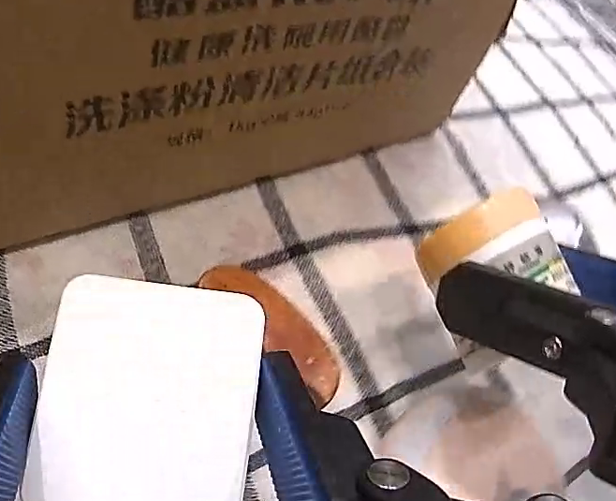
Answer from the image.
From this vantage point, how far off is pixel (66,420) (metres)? 0.10
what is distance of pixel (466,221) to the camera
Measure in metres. 0.15
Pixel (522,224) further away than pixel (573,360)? Yes.
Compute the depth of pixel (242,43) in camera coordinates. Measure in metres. 0.14
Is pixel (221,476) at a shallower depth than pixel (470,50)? Yes.
